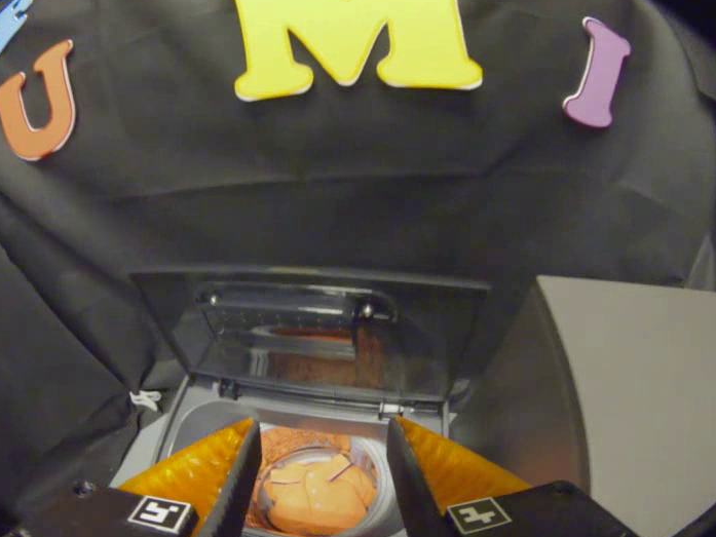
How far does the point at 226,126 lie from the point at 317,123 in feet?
0.492

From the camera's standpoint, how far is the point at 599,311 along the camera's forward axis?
8.90 inches

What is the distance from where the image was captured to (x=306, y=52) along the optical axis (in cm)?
37.8

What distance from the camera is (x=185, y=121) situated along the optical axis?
1.464ft

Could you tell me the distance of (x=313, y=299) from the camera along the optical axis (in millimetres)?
274

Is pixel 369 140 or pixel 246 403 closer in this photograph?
pixel 246 403

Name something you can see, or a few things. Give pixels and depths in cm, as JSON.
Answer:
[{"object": "orange clothes", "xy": [317, 495], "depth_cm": 59.8}]

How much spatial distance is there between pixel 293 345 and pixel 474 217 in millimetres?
439

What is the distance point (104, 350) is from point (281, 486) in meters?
0.755

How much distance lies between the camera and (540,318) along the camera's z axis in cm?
25.1

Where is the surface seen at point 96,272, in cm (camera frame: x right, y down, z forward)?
(-70.4, -0.4, 68.8)

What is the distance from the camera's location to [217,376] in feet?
1.293

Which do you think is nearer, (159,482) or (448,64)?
(159,482)

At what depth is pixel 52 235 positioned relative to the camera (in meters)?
0.550

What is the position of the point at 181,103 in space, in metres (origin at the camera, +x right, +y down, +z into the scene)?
(-0.278, -0.321, 0.418)

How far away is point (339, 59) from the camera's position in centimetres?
38.5

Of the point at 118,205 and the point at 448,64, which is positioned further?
the point at 118,205

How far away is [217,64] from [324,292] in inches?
17.31
